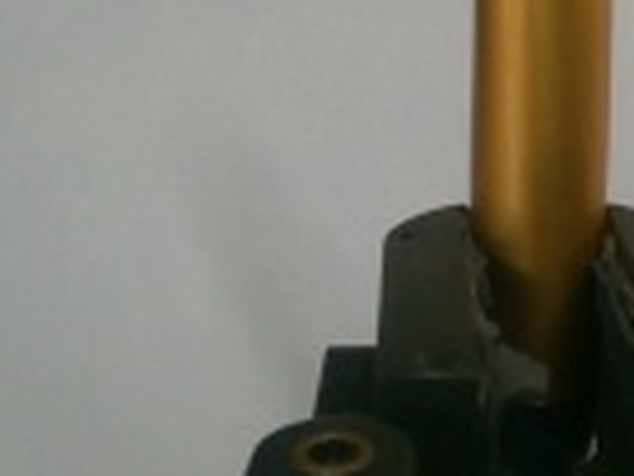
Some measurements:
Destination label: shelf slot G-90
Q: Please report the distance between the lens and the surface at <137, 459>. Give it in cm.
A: 24.0 centimetres, roughly.
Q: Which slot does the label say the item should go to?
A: The label says it should go to shelf slot G-90.
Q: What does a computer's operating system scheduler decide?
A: It decides which process or thread runs on the processor and when.
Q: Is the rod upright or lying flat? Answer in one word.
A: Upright
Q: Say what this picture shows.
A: A shiny cylindrical rod stands in a dark, worn-looking holder or gripper part in front of a plain pale background.
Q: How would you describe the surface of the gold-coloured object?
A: It looks smooth, with a slight metallic sheen and no visible pattern.
